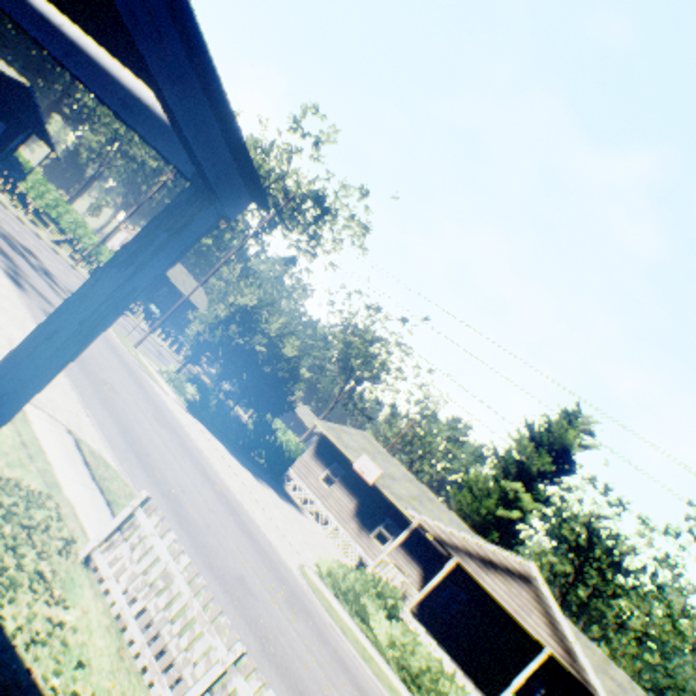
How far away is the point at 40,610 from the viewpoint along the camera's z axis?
6346 millimetres

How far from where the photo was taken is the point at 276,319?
33.6m

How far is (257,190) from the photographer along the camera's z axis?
12.7 feet

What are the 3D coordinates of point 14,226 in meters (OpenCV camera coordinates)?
(-17.49, -6.38, 28.89)

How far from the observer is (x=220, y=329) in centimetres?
3006

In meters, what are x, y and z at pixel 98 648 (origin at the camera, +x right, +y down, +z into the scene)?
(-2.94, 3.52, 6.81)

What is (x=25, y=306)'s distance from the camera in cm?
1683

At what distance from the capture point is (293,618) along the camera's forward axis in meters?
15.5

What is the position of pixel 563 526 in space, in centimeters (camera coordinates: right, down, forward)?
(2181, 1845, 6788)

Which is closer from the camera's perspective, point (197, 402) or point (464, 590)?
point (197, 402)

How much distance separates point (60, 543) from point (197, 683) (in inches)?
108

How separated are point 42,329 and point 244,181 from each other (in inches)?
64.1

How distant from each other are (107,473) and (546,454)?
41.5m

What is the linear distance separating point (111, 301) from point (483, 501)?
4609 centimetres

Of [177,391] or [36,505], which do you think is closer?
[36,505]

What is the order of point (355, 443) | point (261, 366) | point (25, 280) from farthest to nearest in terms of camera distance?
point (355, 443) → point (261, 366) → point (25, 280)

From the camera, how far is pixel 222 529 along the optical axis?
16.3 m

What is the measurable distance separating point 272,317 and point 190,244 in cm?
3042

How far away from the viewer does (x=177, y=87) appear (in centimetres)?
279

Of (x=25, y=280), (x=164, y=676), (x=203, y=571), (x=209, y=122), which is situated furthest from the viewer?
(x=25, y=280)

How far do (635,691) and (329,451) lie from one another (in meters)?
19.8

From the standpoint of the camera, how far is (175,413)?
82.5 feet

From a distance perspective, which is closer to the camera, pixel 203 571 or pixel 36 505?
pixel 36 505
